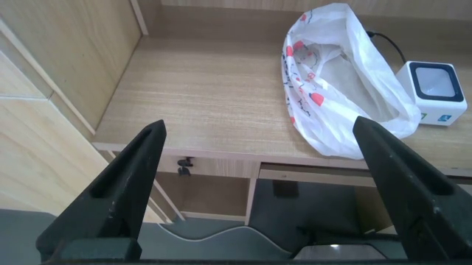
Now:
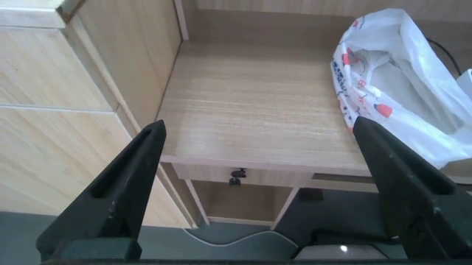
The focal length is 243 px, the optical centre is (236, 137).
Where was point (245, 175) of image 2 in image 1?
[192, 164]
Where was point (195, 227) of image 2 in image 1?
[169, 222]
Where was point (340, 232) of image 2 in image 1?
[314, 228]
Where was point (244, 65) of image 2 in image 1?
[199, 58]
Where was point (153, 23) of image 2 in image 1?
[98, 16]
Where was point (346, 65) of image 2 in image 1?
[289, 56]
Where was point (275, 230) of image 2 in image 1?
[249, 225]
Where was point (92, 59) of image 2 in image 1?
[13, 45]
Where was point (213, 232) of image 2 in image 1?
[188, 228]
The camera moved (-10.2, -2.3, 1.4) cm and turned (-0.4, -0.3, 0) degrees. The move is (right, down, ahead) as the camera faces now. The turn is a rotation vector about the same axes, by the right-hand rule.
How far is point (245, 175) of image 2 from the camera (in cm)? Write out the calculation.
In image 1: (192, 164)
Lens distortion: small
Corrected for the turn = (192, 164) rotated by (0.4, 0.3, 0) degrees = (193, 162)
Parallax in x = 193 − 245 = -52 px
Pixels from centre = 193 − 236 = -43 px
Depth = (focal length × move right − pixels from centre × move ahead) / parallax = (243 × (-10.2) − (-43) × 1.4) / (-52) = (-2478.6 − (-60.2)) / (-52) = -2418.4 / (-52) = 46.5 cm
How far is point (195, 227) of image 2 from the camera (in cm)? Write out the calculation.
In image 1: (169, 222)
Lens distortion: small
Corrected for the turn = (169, 222) rotated by (0.4, 0.3, 0) degrees = (171, 220)
Parallax in x = 171 − 195 = -24 px
Pixels from centre = 171 − 236 = -65 px
Depth = (focal length × move right − pixels from centre × move ahead) / parallax = (243 × (-10.2) − (-65) × 1.4) / (-24) = (-2478.6 − (-91)) / (-24) = -2387.6 / (-24) = 99.5 cm
